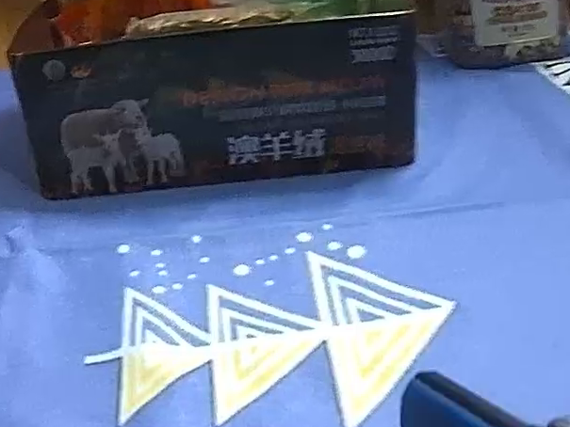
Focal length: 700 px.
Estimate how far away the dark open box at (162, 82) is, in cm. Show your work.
Real size ≈ 18.8 cm
Endpoints: (18, 96), (413, 58)
Apparent size = √((413 - 18)² + (96 - 58)²) = 397 px
Depth = focal length × real size / apparent size = 700 × 18.8 / 397 = 33.1 cm
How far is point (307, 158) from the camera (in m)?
0.34
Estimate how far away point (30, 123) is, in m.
0.33
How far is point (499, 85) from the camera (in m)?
0.40
